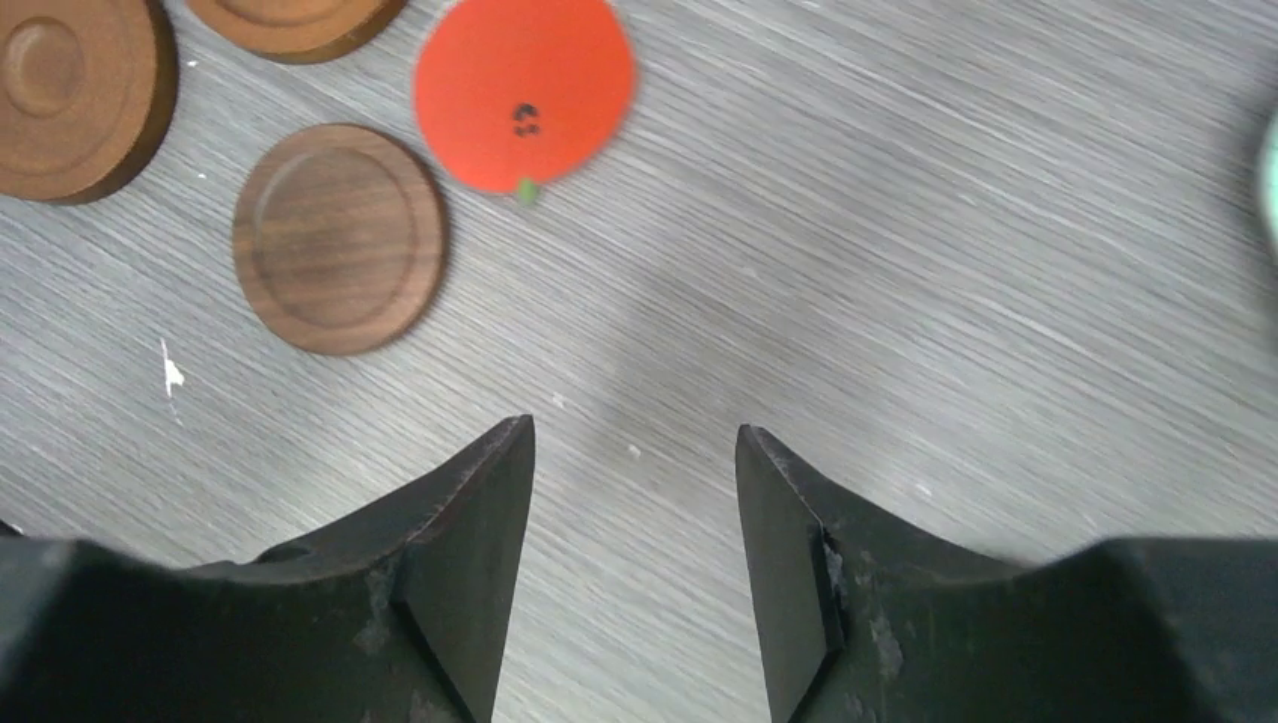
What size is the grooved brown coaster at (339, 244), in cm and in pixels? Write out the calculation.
Actual span ≈ 8.9 cm
Opposite edges: (339, 125), (339, 354)
Span in the image = 354 - 125 = 229 px
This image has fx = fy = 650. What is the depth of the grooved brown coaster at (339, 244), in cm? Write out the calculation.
Distance = focal length * actual span / span in the image = 650 * 8.9 / 229 = 25.3 cm
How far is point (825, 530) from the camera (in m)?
0.083
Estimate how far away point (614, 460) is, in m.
0.246
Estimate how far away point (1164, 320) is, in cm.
21.8
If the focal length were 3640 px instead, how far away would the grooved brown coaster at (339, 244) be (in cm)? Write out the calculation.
Distance = focal length * actual span / span in the image = 3640 * 8.9 / 229 = 141.5 cm
